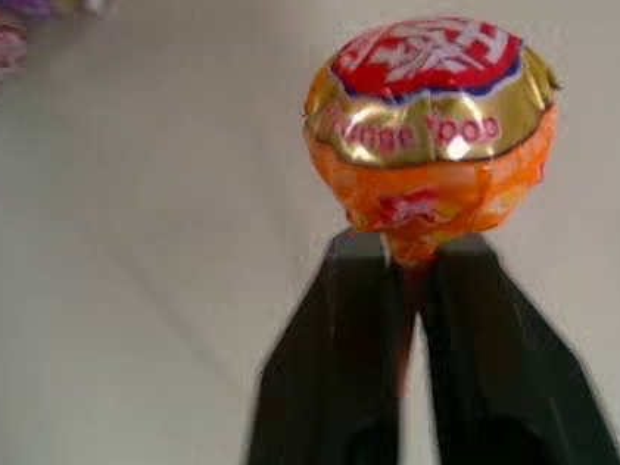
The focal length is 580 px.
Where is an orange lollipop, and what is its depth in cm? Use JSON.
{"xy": [430, 115], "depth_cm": 7.3}
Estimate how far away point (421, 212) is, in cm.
7.8
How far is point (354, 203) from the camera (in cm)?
7.9
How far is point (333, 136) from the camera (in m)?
0.077
